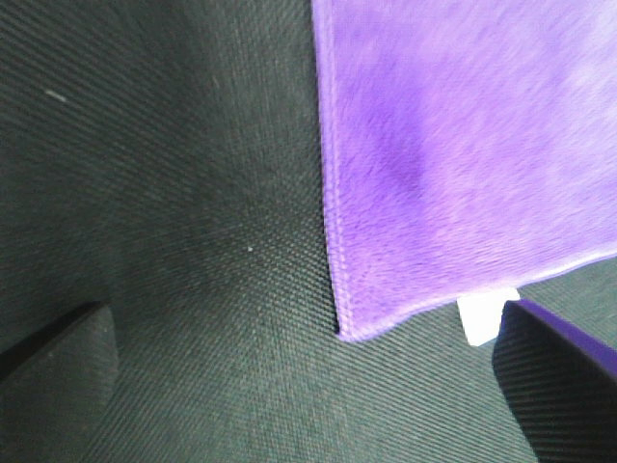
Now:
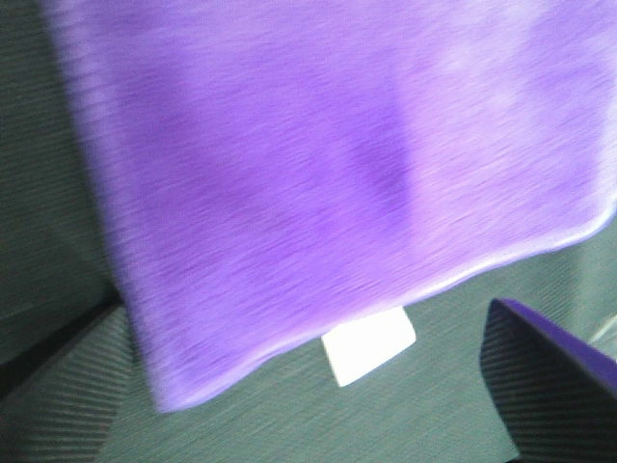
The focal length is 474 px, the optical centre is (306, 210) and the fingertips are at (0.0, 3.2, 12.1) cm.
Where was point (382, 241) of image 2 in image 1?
[512, 225]
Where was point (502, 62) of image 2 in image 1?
out of view
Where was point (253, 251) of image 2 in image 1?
[414, 221]
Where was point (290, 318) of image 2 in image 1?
[437, 280]
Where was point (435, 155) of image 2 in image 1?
[559, 156]
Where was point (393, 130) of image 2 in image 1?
[530, 131]
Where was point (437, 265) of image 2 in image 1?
[554, 252]
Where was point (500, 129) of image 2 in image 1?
[612, 138]
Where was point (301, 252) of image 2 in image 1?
[450, 226]
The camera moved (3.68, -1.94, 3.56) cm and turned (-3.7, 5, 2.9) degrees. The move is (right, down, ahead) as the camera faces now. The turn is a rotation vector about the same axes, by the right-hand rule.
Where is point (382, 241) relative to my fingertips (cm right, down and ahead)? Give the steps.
Same point in image 1: (512, 225)
Lens distortion: small
Without the rotation = (512, 225) rotated by (3.7, -5, -2.9) degrees = (464, 185)
Parallax in x = 464 - 382 = 82 px
Pixels from centre = 464 - 306 = 158 px
Depth = (focal length × move right - pixels from centre × move ahead) / parallax = (474 × 3.68 - 158 × 3.56) / 82 = (1744.32 - 562.48) / 82 = 1181.84 / 82 = 14.4 cm
Right of the camera = (x - centre x) × depth / focal length = (382 - 306) × 14.4 / 474 = 2.3 cm
Down from the camera = (y - centre y) × depth / focal length = (241 - 210) × 14.4 / 474 = 0.9 cm
From the fingertips = (right, down, depth) - fingertips = (2.3, 0.9, 14.4) - (0.0, 3.2, 12.1) = (2.3, -2.3, 2.3) cm
Between the fingers? no
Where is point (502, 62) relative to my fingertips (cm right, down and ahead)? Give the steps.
Same point in image 1: out of view, so can't triangulate
Depth ≈ 15.0 cm
Right of the camera = (x - centre x) × depth / focal length = (502 - 306) × 15.0 / 474 = 6.2 cm
Down from the camera = (y - centre y) × depth / focal length = (62 - 210) × 15.0 / 474 = -4.7 cm
From the fingertips = (right, down, depth) - fingertips = (6.2, -4.7, 15.0) - (0.0, 3.2, 12.1) = (6.2, -7.9, 2.9) cm
Between the fingers? no
